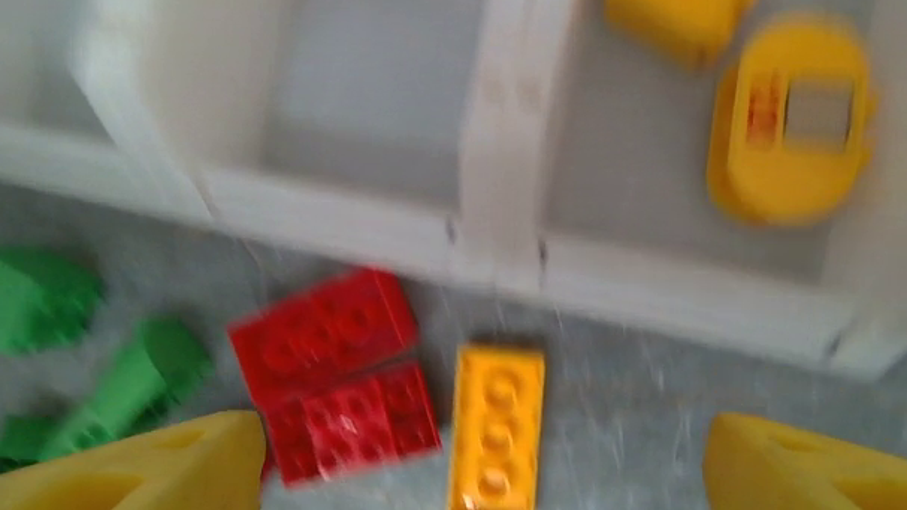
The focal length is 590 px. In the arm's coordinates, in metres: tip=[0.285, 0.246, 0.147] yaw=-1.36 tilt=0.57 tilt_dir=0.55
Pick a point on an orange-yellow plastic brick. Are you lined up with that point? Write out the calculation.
Orange-yellow plastic brick: at (499, 383)
Going straight down, the gripper lands at: (556, 340)
Offset right in the image ≈ -0.019 m
Offset up in the image ≈ -0.014 m
Image right, in the arm's axes = (cos(yaw), sin(yaw)) = (cos(-1.36), sin(-1.36)) = (0.209, -0.978)
Image up, in the arm's axes = (-sin(yaw), cos(yaw)) = (0.978, 0.209)
Move = offset right · image right + offset up · image up = -0.019 · (0.209, -0.978) + (-0.014) · (0.978, 0.209) = (-0.018, 0.016) m
Goal = tip + move = (0.285, 0.246) + (-0.018, 0.016) = (0.267, 0.262) m
Distance to move = √((-0.018)² + 0.016²) = 0.024 m
Lined up (within 0.02 m)? 0.024 ≥ 0.02, so no
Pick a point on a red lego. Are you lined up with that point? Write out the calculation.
Red lego: at (333, 331)
Going straight down, the gripper lands at: (556, 340)
Offset right in the image ≈ -0.080 m
Offset up in the image ≈ 0.004 m
Image right, in the arm's axes = (cos(yaw), sin(yaw)) = (cos(-1.36), sin(-1.36)) = (0.209, -0.978)
Image up, in the arm's axes = (-sin(yaw), cos(yaw)) = (0.978, 0.209)
Move = offset right · image right + offset up · image up = -0.080 · (0.209, -0.978) + 0.004 · (0.978, 0.209) = (-0.013, 0.079) m
Goal = tip + move = (0.285, 0.246) + (-0.013, 0.079) = (0.272, 0.325) m
Distance to move = √((-0.013)² + 0.079²) = 0.080 m
Lined up (within 0.02 m)? 0.080 ≥ 0.02, so no
